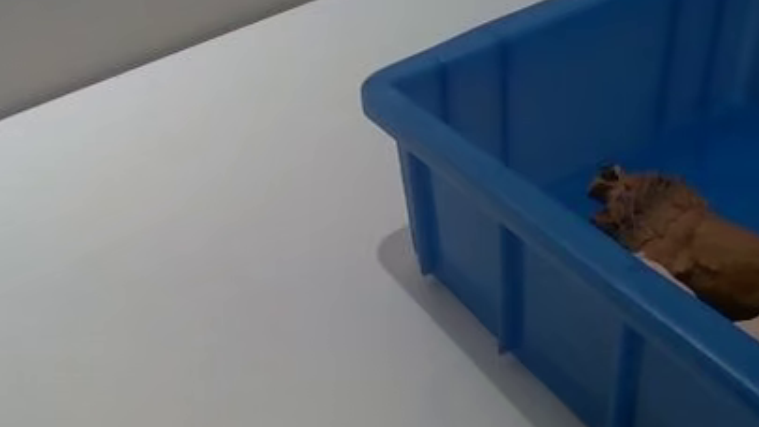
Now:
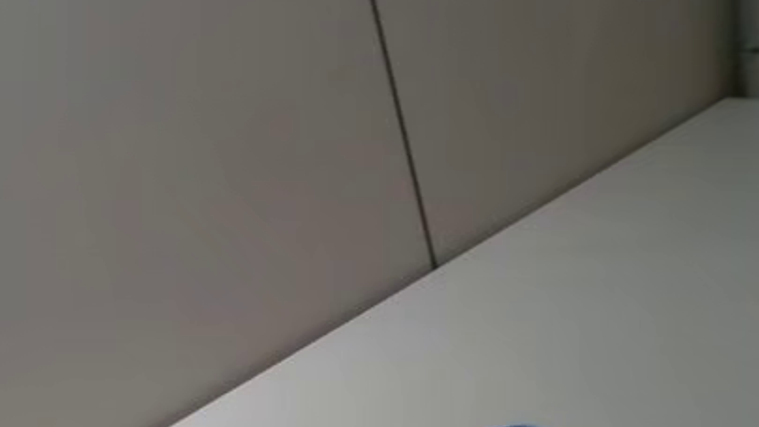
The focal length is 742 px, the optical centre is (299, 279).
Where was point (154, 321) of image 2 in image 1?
out of view
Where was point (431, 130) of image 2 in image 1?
out of view
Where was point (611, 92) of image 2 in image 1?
out of view
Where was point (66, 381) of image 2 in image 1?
out of view
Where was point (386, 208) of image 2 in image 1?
out of view
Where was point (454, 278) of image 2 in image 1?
out of view
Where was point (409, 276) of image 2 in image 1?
out of view
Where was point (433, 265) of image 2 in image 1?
out of view
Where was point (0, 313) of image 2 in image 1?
out of view
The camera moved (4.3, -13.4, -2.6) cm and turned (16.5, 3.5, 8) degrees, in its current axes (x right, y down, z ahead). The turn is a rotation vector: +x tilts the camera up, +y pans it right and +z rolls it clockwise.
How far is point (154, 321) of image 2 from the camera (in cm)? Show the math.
Same point in image 1: out of view, so can't triangulate
Depth by eye ≈ 50.7 cm
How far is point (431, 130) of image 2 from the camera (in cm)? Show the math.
Same point in image 1: out of view, so can't triangulate
Depth by eye ≈ 59.6 cm
